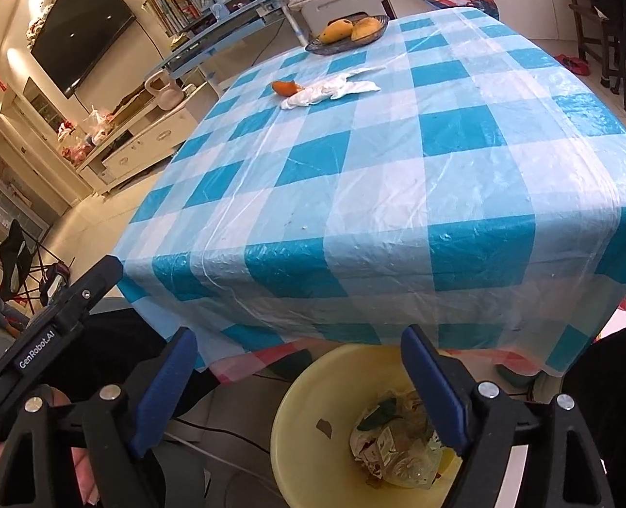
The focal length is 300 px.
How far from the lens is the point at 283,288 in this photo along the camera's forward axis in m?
0.190

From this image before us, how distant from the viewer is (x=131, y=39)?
4.328 feet

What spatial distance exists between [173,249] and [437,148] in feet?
0.682

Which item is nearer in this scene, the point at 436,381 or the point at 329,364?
the point at 436,381

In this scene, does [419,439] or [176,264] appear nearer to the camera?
[176,264]

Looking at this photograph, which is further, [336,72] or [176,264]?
[336,72]

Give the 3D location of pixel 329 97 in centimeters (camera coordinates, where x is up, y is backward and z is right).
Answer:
(16.1, -27.7, 1.9)

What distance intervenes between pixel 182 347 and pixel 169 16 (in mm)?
1742

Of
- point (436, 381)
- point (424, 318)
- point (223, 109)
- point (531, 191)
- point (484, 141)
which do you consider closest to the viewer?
point (436, 381)

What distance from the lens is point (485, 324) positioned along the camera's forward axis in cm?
17.9

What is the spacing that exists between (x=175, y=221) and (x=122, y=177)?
2.272m

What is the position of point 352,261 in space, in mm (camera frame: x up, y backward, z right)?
(-4, -155, 20)

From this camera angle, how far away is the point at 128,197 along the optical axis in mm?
1864

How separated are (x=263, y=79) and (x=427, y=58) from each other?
28.6cm

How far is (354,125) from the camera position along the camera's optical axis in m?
0.223

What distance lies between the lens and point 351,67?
1.039 ft

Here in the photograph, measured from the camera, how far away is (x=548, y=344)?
6.96 inches

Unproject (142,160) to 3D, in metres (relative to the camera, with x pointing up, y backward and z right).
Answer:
(0.659, -1.767, -1.184)

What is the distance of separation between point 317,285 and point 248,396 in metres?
0.514

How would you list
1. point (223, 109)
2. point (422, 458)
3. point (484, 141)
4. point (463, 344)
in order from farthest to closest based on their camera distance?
point (223, 109) > point (422, 458) > point (463, 344) > point (484, 141)

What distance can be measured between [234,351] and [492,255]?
0.290m

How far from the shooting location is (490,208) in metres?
0.123

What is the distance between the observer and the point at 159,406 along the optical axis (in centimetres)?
7.2
